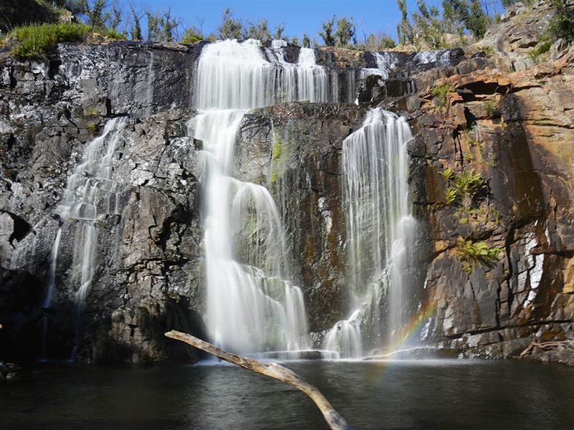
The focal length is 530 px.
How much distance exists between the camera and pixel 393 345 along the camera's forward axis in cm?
1520

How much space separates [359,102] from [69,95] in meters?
11.8

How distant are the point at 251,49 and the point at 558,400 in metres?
19.2

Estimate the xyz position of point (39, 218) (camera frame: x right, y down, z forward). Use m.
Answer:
(-7.72, 0.10, 16.66)

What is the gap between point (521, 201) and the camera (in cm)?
1605

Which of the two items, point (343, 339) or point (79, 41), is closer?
point (343, 339)

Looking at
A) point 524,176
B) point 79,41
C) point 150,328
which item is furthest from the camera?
point 79,41

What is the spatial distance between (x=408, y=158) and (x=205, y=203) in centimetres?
664

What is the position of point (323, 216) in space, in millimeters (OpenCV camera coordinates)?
(1142, 55, 16484)

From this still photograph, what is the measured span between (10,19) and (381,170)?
24.8 metres

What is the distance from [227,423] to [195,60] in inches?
713

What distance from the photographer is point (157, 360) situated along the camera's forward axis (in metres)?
13.2

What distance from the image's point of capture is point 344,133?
57.5 feet

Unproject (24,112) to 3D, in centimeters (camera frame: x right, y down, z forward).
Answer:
(-1011, -397, 2055)

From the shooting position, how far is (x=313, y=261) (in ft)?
52.8

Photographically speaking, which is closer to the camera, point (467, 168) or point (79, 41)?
point (467, 168)

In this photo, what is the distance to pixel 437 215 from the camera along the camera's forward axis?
1638 centimetres

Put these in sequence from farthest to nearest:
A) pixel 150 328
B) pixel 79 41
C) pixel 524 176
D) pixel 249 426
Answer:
pixel 79 41
pixel 524 176
pixel 150 328
pixel 249 426

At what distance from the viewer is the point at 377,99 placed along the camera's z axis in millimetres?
20203

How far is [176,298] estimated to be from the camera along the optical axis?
15.1m

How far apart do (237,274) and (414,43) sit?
27208 mm

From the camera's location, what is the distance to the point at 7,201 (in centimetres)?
1706

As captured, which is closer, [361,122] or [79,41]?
[361,122]
